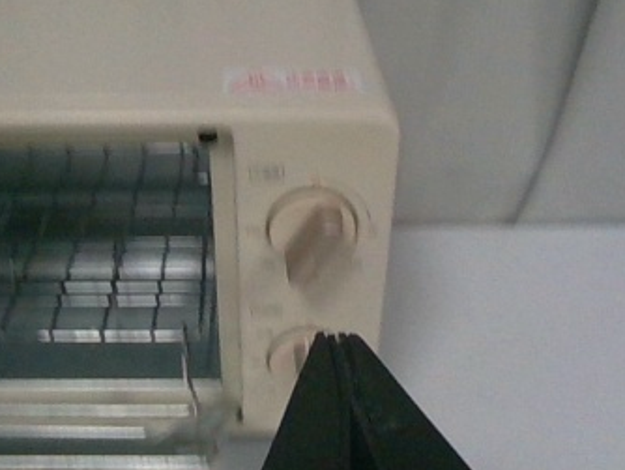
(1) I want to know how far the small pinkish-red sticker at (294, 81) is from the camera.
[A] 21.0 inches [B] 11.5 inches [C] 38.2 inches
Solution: B
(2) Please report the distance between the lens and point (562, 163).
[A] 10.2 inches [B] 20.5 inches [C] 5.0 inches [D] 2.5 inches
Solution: B
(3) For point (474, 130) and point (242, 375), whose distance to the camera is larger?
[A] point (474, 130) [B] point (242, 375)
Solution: A
